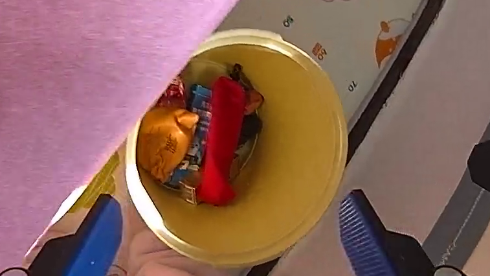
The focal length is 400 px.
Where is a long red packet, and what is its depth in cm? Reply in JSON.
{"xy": [220, 146], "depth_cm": 62.5}
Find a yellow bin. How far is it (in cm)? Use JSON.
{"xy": [294, 185], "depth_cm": 57.7}
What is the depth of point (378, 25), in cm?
84.1
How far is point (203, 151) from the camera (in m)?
0.630
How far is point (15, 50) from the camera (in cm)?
15.8
